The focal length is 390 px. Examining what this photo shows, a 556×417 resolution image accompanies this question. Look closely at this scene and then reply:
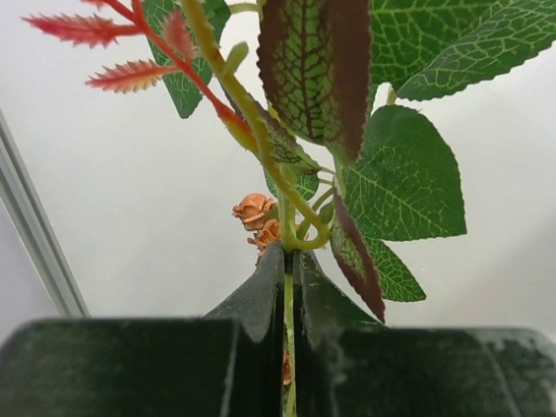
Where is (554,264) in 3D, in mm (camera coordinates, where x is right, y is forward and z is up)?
(480, 641, -97)

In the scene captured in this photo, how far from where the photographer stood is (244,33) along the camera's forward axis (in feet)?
1.510

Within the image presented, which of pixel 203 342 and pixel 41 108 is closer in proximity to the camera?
pixel 203 342

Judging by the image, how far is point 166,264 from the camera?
0.651 metres

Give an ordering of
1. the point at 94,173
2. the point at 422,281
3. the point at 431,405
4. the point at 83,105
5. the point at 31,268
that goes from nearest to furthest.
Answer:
the point at 431,405
the point at 83,105
the point at 94,173
the point at 31,268
the point at 422,281

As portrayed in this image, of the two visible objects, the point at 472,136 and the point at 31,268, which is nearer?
the point at 472,136

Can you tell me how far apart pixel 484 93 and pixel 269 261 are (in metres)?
0.477

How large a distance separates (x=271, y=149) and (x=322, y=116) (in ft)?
0.080

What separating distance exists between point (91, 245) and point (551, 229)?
0.743 meters

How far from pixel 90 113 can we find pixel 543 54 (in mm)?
574

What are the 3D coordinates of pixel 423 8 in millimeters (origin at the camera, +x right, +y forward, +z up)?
(29, 74, 40)

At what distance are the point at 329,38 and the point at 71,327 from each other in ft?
0.205

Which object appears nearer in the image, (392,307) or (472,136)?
(472,136)

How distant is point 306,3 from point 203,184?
1.658ft

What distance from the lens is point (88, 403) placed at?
3.1 centimetres

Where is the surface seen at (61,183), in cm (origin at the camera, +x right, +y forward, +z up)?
(-30.9, 56.1, 3.6)

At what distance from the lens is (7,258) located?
1.797 ft

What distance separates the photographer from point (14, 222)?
1.815 ft

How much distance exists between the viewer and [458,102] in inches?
19.25

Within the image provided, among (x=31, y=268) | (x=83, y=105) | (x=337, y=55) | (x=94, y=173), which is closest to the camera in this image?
(x=337, y=55)

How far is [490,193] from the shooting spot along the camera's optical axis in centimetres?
56.3

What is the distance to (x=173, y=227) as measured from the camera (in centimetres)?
60.7

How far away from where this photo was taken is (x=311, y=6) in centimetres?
7.0
